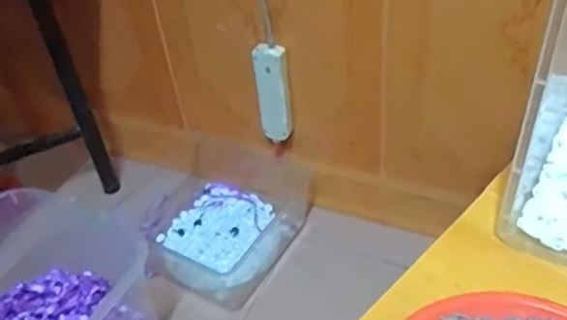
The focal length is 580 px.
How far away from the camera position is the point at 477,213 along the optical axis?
52.8 centimetres

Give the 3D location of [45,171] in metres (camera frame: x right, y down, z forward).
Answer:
(-0.535, 0.025, 1.305)

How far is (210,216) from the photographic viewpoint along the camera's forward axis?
1.266 m

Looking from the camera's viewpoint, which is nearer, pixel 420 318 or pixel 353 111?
pixel 420 318

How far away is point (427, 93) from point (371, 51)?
4.71 inches

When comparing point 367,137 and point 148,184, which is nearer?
point 367,137

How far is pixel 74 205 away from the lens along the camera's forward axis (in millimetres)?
1338

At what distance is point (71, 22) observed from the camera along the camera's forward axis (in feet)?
3.858

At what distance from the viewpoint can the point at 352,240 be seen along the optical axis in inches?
46.89

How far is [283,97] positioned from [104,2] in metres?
0.427

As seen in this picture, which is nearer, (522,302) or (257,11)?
(522,302)

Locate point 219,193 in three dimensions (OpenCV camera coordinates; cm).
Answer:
(-14.6, 7.6, 131.1)

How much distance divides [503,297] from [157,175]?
1.033 m

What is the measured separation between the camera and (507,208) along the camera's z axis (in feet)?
1.569

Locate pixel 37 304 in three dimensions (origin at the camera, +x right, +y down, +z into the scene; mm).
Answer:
(-423, 248, 995)

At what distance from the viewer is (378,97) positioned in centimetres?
103.6

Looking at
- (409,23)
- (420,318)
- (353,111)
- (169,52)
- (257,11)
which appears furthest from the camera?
(169,52)

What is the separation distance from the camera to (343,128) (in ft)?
3.653

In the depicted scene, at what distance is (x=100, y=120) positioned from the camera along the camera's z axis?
1.444m

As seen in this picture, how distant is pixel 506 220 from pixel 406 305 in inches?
4.56

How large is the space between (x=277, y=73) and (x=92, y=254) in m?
0.593

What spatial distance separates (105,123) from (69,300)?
22.19 inches

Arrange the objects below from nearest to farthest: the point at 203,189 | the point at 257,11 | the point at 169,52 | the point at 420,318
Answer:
the point at 420,318 → the point at 257,11 → the point at 169,52 → the point at 203,189
